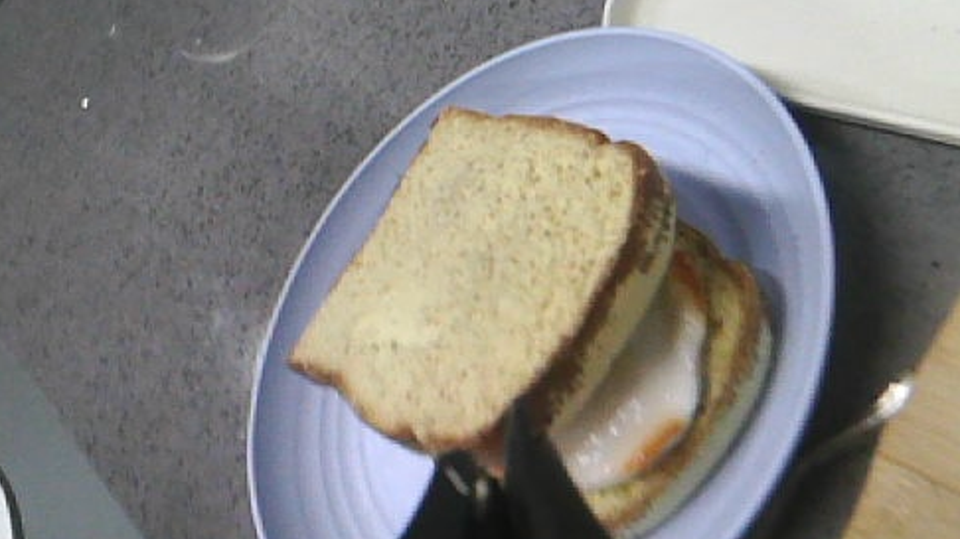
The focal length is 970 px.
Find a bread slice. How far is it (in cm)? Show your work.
Location: (512, 265)
Opposite edges: (400, 439), (593, 131)
Apparent size = √((593 − 400)² + (439 − 131)²) = 363 px
Actual size ≈ 10.2 cm
Depth = focal length × actual size ÷ apparent size = 970 × 10.2 ÷ 363 = 27.3 cm
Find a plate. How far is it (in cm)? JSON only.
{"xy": [336, 492], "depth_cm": 35.2}
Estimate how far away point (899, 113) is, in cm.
28.2
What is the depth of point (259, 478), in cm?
35.4
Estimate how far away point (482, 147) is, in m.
0.31
